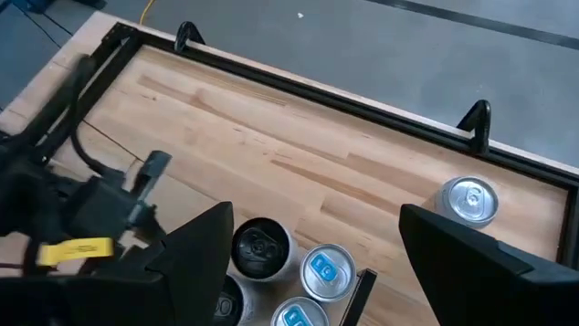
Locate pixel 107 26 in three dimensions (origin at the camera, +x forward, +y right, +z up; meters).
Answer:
(0.701, -0.430, 0.321)

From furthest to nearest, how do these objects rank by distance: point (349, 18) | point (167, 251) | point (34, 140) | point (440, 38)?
1. point (349, 18)
2. point (440, 38)
3. point (34, 140)
4. point (167, 251)

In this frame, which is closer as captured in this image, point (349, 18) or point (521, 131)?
point (521, 131)

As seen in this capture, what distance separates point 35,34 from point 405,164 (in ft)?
8.681

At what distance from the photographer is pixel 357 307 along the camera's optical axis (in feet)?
0.834

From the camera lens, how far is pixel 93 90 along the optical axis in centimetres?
62.2

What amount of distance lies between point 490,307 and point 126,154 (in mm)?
611

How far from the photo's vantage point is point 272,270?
0.259m

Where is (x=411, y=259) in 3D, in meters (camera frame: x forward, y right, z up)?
(0.098, 0.041, -0.032)

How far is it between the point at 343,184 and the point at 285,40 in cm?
150.4

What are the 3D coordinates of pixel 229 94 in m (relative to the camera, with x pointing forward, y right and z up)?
(0.585, -0.117, 0.135)

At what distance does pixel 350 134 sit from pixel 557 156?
1339 mm

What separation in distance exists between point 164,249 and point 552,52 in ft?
6.838

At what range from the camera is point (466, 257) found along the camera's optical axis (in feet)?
0.233

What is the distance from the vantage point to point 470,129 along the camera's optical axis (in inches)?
19.31

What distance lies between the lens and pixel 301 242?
45.8 centimetres

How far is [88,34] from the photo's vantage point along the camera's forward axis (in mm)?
701

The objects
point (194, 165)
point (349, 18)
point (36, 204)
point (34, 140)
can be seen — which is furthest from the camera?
point (349, 18)

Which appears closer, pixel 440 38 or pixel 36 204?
pixel 36 204

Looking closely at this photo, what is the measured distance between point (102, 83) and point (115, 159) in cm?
18.7

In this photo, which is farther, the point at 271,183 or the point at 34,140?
the point at 34,140

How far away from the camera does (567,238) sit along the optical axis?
400 millimetres

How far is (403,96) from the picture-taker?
4.971ft
